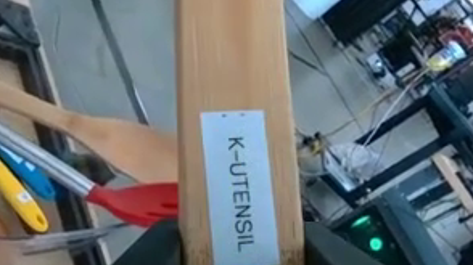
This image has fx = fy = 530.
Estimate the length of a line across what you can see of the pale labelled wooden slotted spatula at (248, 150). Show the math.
Physical size ≈ 2.1 cm
Opposite edges: (180, 153), (293, 149)
Size in pixels = √((293 − 180)² + (153 − 149)²) = 113 px
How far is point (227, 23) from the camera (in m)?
0.102
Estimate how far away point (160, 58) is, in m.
3.043
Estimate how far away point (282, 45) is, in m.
0.101
